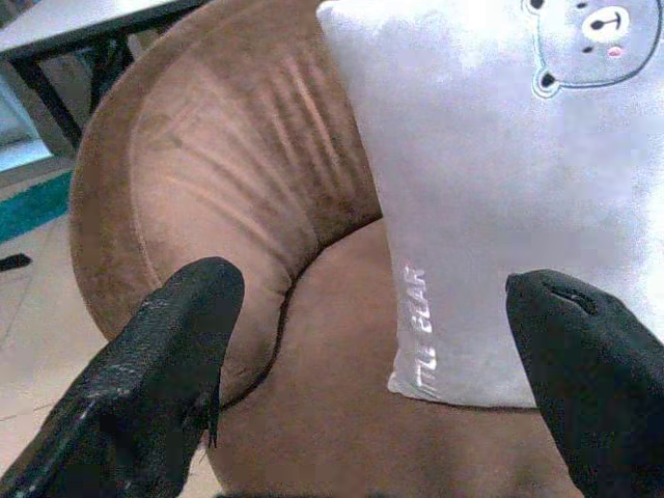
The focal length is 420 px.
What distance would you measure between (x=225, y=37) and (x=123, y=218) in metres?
0.293

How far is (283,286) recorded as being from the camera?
2.045 ft

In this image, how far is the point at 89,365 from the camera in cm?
6.2

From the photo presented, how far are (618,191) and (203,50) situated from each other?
0.509 metres

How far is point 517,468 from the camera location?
41.6 cm

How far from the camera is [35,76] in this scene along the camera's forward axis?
0.727m

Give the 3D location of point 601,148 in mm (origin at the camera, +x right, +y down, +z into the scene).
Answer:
(171, -66, 273)

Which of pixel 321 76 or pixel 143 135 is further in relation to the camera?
pixel 321 76

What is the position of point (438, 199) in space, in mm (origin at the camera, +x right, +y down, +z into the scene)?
(79, -40, 333)

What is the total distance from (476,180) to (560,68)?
8.7 centimetres

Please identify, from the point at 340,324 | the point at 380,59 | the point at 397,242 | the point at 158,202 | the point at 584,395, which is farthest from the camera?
the point at 340,324

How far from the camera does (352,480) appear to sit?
44.3 centimetres

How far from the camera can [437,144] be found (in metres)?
0.314

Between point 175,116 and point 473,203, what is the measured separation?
0.376 m

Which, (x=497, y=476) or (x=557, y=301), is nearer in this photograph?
(x=557, y=301)

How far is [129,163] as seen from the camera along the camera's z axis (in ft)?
1.497

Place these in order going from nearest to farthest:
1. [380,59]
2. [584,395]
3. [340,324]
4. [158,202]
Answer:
[584,395], [380,59], [158,202], [340,324]

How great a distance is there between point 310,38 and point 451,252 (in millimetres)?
409

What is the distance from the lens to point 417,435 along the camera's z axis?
449mm

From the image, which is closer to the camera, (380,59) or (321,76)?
(380,59)

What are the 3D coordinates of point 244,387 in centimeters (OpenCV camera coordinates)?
(-11.9, 17.4, 53.2)

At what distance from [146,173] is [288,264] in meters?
0.248

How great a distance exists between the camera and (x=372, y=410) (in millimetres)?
478
